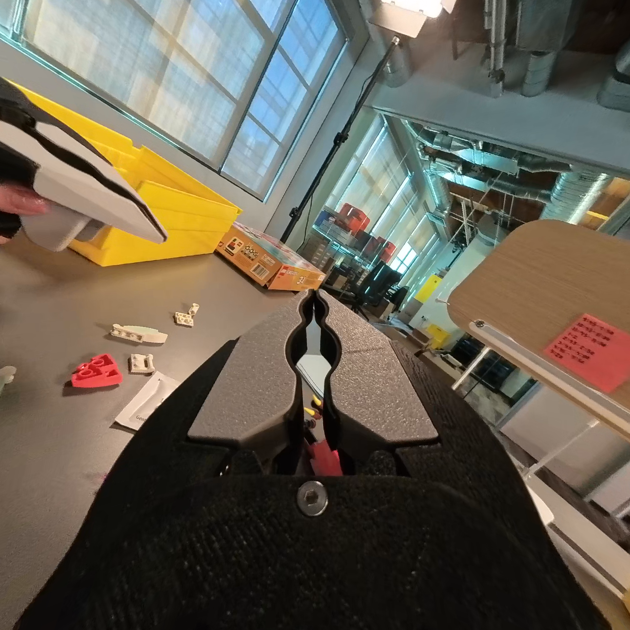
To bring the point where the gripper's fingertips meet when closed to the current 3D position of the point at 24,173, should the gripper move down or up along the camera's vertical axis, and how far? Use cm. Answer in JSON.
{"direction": "up", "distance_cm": 6.0}

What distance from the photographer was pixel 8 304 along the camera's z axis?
6.95 inches

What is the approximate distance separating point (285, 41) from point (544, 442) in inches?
206.23

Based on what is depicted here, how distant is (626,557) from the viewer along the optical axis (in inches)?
15.73

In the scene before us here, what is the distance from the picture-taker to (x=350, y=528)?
1.82 inches

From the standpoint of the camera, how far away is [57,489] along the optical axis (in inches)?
4.50

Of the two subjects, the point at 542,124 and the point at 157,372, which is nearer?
the point at 157,372

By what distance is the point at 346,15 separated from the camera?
2842 millimetres

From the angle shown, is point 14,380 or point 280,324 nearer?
point 280,324

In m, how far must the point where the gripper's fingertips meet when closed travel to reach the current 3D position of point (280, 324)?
0.05

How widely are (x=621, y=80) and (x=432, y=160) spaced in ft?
8.19

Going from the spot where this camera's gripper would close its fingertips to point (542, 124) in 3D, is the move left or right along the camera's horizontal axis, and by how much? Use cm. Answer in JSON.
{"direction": "right", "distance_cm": 196.8}

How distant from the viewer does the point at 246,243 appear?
0.52 m

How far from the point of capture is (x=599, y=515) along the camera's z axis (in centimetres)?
265.4

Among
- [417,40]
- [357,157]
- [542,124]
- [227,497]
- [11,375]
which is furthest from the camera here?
[357,157]

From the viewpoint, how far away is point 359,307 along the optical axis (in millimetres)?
4348

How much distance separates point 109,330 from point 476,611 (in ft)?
0.82

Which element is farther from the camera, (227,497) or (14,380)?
(14,380)

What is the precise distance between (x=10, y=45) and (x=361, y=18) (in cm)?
322.1

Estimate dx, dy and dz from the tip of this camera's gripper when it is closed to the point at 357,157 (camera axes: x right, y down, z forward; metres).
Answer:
(0.684, -2.519, 4.102)

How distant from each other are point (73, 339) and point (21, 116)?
0.462 ft

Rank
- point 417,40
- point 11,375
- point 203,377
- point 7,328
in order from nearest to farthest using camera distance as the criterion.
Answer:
point 203,377
point 11,375
point 7,328
point 417,40

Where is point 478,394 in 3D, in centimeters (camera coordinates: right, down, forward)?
(281.8, 137.7, 455.4)

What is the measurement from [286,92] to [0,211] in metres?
3.77

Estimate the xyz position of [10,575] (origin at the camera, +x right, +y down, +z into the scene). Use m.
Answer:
(-0.104, 0.089, 0.090)

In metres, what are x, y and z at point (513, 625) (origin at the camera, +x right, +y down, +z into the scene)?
(0.028, 0.043, 0.037)

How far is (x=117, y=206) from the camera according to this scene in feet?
0.54
